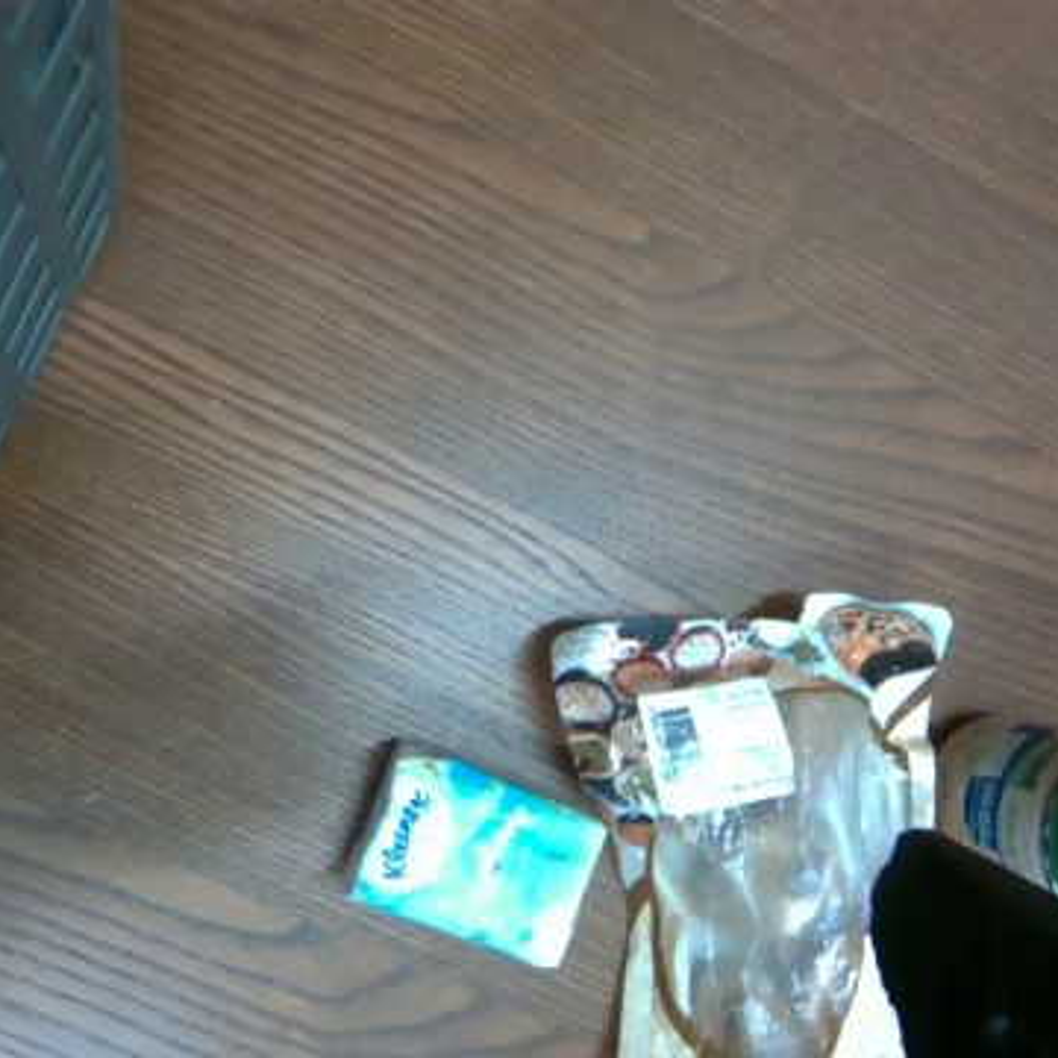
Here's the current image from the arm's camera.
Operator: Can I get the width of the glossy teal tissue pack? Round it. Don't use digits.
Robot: five centimetres
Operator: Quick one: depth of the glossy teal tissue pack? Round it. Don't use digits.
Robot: thirty-one centimetres
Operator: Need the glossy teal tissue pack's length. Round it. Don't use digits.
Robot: seven centimetres
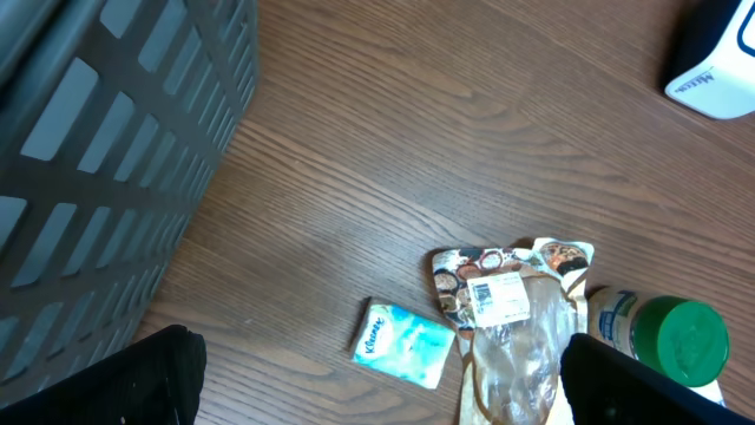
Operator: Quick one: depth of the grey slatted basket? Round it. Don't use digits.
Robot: twelve centimetres
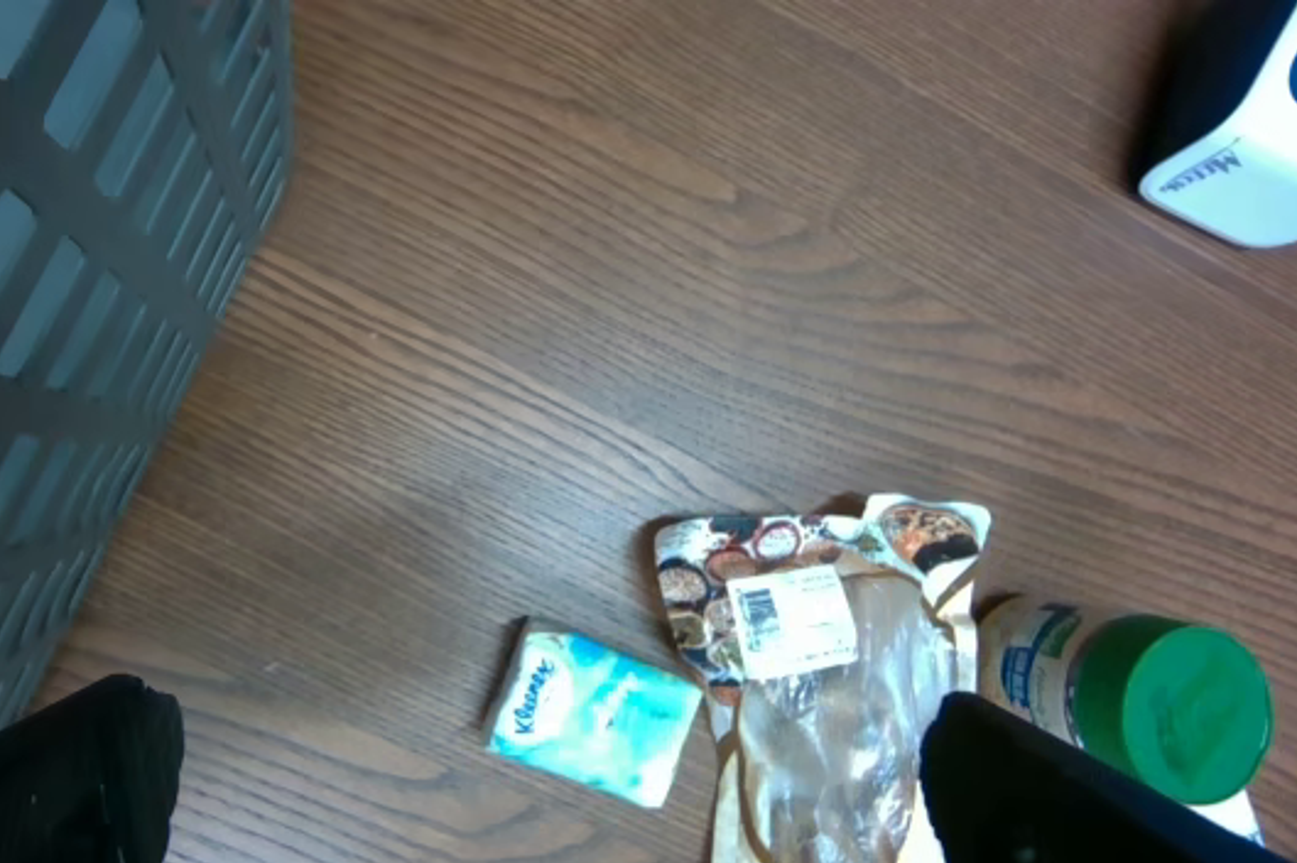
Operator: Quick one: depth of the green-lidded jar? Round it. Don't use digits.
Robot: twenty-nine centimetres
